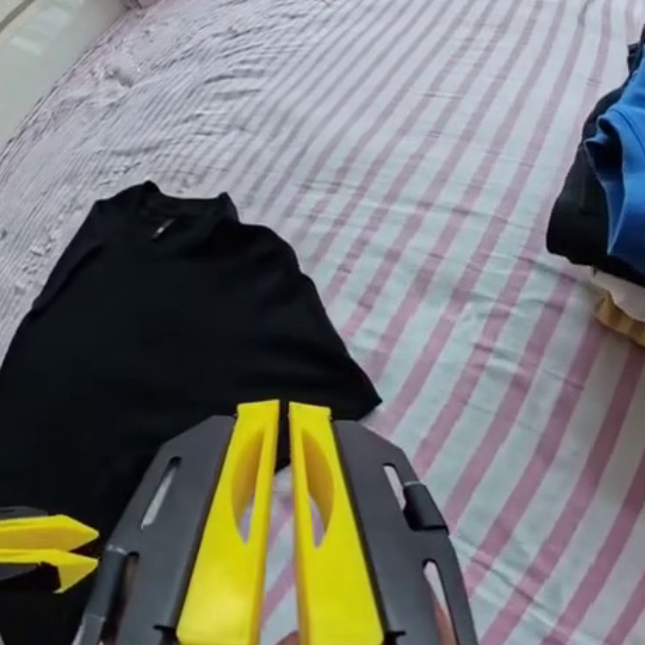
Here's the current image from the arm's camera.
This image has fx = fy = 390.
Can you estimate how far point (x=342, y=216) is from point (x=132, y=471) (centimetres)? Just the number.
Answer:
35.3
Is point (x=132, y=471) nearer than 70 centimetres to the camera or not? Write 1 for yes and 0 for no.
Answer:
1
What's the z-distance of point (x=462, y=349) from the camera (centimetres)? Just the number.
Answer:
30.8
